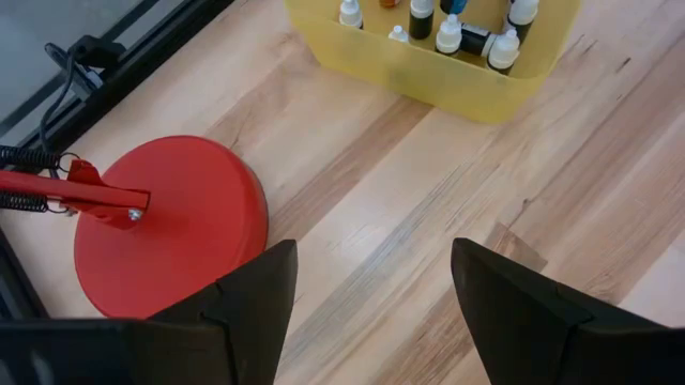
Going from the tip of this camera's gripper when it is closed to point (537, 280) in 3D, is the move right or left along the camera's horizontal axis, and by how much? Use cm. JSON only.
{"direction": "right", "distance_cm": 3.2}

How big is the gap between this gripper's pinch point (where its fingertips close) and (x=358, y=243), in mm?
140

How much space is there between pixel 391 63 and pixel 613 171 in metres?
0.170

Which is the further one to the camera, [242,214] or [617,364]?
[242,214]

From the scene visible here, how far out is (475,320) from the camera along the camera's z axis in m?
0.089

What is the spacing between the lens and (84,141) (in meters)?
0.318

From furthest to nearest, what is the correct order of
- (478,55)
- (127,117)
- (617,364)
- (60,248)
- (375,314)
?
(127,117), (60,248), (478,55), (375,314), (617,364)

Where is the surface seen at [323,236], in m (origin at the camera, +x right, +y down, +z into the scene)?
(-0.015, 0.030, 0.254)

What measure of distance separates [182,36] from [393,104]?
215mm

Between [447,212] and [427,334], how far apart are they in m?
0.083

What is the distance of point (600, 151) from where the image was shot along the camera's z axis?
0.240m

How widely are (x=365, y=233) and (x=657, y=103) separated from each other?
0.227 metres

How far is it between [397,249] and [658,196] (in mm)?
174

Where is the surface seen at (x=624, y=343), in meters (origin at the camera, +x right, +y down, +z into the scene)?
(0.039, 0.020, 0.047)

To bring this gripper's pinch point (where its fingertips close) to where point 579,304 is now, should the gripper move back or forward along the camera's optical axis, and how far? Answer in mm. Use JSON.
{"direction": "back", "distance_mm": 45}

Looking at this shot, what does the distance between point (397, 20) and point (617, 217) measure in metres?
0.225

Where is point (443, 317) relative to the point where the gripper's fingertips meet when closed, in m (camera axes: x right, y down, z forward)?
(0.054, 0.060, 0.116)

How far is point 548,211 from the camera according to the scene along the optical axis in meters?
0.234

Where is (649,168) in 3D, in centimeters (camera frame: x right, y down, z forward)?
(20.6, -1.8, 23.2)

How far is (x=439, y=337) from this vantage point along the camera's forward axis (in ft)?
0.728

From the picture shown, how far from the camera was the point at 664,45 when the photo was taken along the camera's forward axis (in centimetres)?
25.6

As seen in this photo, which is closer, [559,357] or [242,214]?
[559,357]

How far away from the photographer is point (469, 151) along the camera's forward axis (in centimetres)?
25.5

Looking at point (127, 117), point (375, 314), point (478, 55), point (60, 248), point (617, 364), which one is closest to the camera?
point (617, 364)

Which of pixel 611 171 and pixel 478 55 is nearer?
pixel 611 171

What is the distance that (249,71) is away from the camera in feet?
1.018

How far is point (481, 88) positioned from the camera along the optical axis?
0.714ft
